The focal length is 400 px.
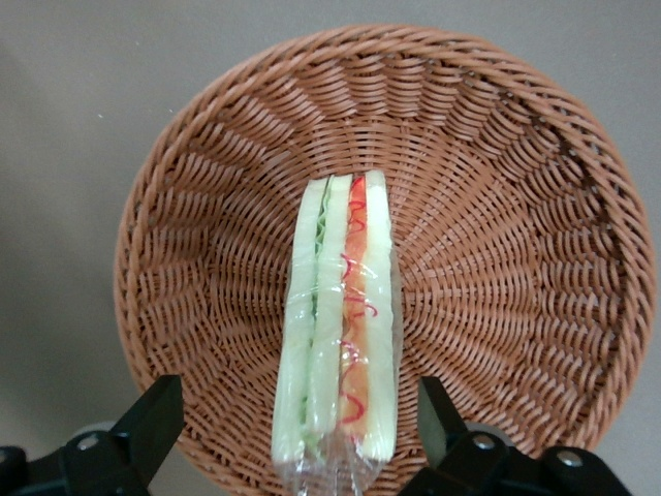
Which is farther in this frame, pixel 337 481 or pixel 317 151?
pixel 317 151

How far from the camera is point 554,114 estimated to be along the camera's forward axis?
0.636ft

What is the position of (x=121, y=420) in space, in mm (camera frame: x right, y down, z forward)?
(-62, 48, 115)

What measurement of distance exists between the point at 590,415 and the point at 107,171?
333mm

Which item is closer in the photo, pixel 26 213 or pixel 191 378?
pixel 191 378

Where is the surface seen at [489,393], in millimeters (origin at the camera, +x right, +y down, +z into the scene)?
(104, 93, 265)

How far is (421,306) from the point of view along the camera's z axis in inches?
10.21

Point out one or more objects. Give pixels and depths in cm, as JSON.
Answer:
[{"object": "sandwich", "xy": [340, 320], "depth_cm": 17.5}]

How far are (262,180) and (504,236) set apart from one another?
6.11 inches

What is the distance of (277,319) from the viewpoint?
0.872ft

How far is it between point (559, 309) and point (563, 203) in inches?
2.61

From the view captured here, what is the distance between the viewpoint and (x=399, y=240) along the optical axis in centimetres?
25.0

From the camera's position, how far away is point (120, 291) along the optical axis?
0.757 feet

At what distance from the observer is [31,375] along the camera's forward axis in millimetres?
302

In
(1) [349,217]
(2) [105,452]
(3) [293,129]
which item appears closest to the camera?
(2) [105,452]

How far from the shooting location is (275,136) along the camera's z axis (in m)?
0.241

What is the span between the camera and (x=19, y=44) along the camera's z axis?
259mm

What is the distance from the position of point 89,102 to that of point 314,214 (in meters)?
0.180
